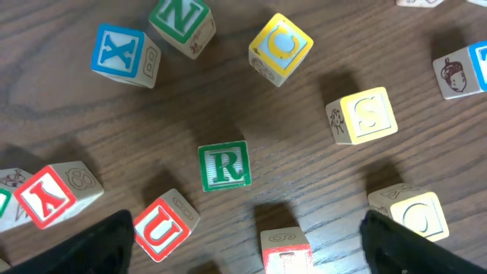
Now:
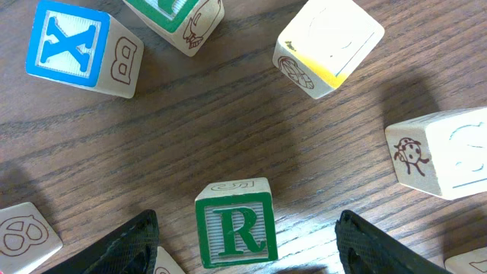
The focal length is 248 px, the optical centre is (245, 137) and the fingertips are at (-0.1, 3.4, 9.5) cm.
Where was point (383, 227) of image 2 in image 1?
[326, 173]
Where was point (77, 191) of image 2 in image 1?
[115, 153]
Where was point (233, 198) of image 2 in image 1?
[222, 145]
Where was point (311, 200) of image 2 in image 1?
[277, 156]
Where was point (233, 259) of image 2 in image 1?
[222, 184]
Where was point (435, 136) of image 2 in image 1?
[346, 105]
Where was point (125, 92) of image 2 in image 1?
[150, 83]
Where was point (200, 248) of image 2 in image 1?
[202, 178]
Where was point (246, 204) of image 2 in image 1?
[230, 149]
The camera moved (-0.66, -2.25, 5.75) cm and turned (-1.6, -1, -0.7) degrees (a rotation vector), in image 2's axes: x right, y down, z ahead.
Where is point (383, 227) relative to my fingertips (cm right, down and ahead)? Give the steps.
Same point in image 1: (326, 173)
Lens distortion: small
Corrected for the turn = (326, 173) rotated by (1.6, 1, 0.7) degrees = (330, 167)
Disparity in y = 167 - 227 = -60 px
Pixels from centre = 167 - 137 = 30 px
Depth = (focal length * move down - pixels from centre * move ahead) / disparity = (248 * (-2.25) - 30 * 5.75) / (-60) = (-558 - 172.5) / (-60) = -730.5 / (-60) = 12.2 cm
Right of the camera = (x - centre x) * depth / focal length = (383 - 245) * 12.2 / 248 = 6.8 cm
Down from the camera = (y - centre y) * depth / focal length = (227 - 137) * 12.2 / 248 = 4.4 cm
Offset = (right, down, depth) - fingertips = (6.8, 4.4, 12.2) - (-0.1, 3.4, 9.5) = (6.9, 1.0, 2.7) cm
Between the fingers? no
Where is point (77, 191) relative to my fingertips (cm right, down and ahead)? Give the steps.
Same point in image 1: (115, 153)
Lens distortion: small
Corrected for the turn = (115, 153) rotated by (1.6, 1, 0.7) degrees = (120, 144)
Disparity in y = 144 - 191 = -47 px
Pixels from centre = 144 - 137 = 7 px
Depth = (focal length * move down - pixels from centre * move ahead) / disparity = (248 * (-2.25) - 7 * 5.75) / (-47) = (-558 - 40.25) / (-47) = -598.25 / (-47) = 12.7 cm
Right of the camera = (x - centre x) * depth / focal length = (77 - 245) * 12.7 / 248 = -8.6 cm
Down from the camera = (y - centre y) * depth / focal length = (191 - 137) * 12.7 / 248 = 2.8 cm
Offset = (right, down, depth) - fingertips = (-8.6, 2.8, 12.7) - (-0.1, 3.4, 9.5) = (-8.5, -0.6, 3.2) cm
Between the fingers? no
